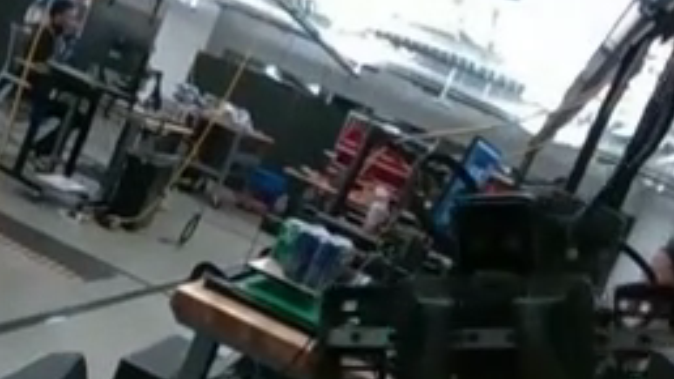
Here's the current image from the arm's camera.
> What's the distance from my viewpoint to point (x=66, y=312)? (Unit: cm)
About 402.6 cm from the camera.
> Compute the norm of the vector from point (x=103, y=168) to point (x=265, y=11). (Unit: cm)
I get 154.8 cm.
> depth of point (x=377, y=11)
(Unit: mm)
5523 mm.
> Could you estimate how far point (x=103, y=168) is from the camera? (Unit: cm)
The camera is 584.2 cm from point (x=103, y=168).
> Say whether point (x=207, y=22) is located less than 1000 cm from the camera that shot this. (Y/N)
Y
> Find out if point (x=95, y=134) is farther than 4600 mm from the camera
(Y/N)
Y
